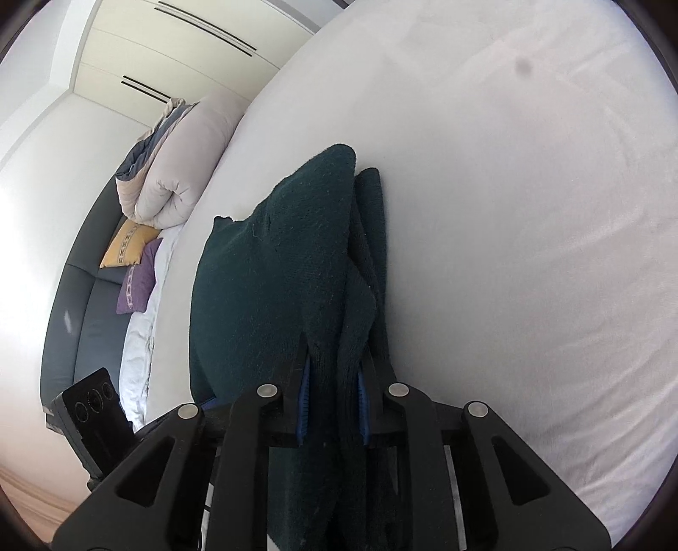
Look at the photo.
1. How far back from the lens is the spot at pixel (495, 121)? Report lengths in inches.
5.8 in.
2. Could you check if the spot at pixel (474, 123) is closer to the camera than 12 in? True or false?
True.
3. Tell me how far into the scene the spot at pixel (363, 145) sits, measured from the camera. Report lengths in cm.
26.6 cm.
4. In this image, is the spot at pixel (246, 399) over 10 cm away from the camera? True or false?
False.
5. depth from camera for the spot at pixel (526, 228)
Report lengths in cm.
12.8 cm.
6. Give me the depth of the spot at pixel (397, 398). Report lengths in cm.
7.6 cm.
